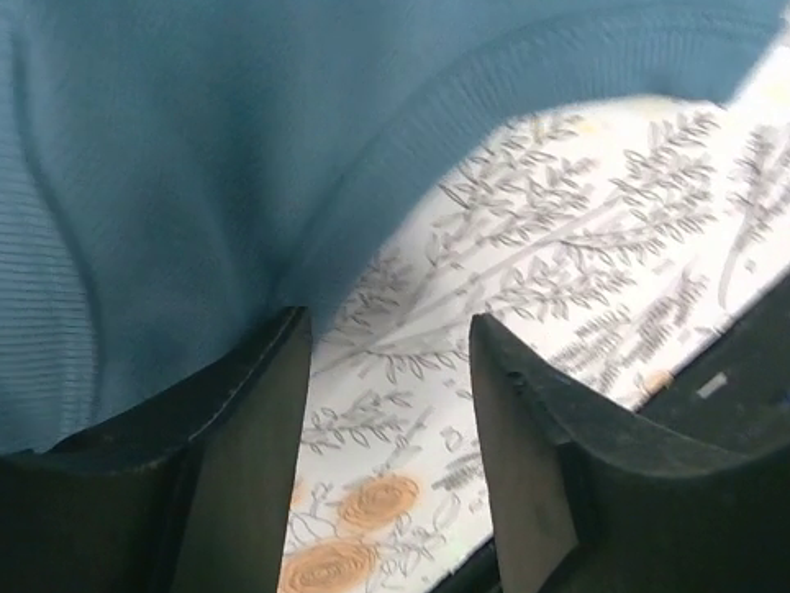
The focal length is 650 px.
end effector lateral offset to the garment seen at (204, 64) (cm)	3 to the left
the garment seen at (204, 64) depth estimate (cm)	11
